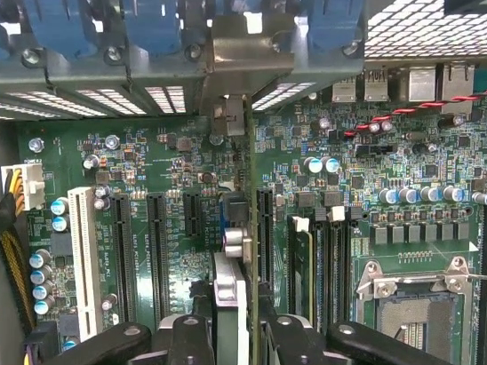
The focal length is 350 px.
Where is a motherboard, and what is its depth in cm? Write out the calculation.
Location: (369, 215)
Edge pixels: (28, 227), (482, 234)
Span in the image = √((482 - 28)² + (234 - 227)²) = 454 px
Actual span ≈ 27.6 cm
Depth = focal length × actual span / span in the image = 350 × 27.6 / 454 = 21.3 cm
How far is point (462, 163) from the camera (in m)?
0.212
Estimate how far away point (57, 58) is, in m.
0.087
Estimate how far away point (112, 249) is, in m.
0.203
